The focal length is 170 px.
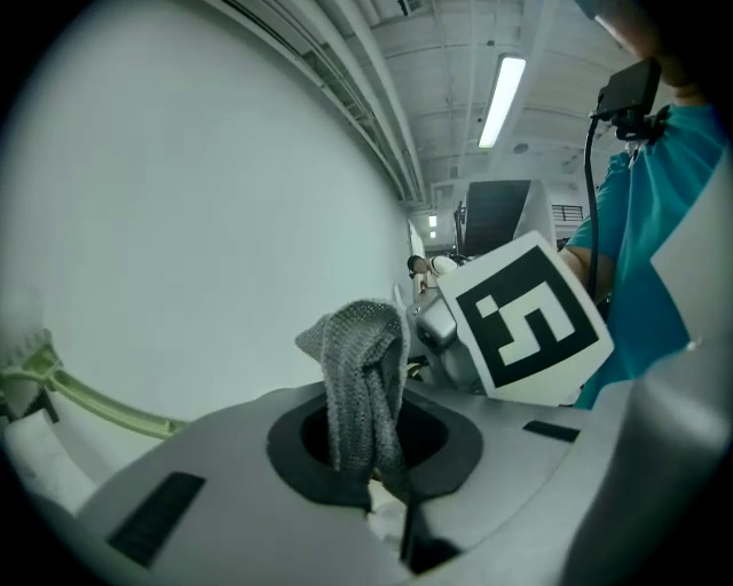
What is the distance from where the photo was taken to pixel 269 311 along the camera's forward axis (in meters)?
0.600

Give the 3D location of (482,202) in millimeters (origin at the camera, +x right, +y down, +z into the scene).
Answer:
(2184, -1681, 2678)

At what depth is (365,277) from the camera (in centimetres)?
143.9

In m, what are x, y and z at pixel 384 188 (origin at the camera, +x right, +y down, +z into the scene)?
(0.230, -1.336, 2.038)

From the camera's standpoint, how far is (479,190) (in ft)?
8.295

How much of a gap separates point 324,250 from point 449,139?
2101 mm

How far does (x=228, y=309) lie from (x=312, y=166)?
0.824 m

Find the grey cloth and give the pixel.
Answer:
(365, 378)

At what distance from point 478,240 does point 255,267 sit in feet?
13.546

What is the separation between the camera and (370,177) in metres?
1.604

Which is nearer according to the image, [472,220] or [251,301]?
[251,301]

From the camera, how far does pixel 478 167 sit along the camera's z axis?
198.8cm

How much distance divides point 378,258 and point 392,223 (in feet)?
2.876

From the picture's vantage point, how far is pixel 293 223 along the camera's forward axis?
0.710 m

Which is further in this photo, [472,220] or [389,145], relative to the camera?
[472,220]

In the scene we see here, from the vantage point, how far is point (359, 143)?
1.353m

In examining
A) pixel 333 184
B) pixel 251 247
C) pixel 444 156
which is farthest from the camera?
pixel 444 156

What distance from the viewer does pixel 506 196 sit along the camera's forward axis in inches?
93.51
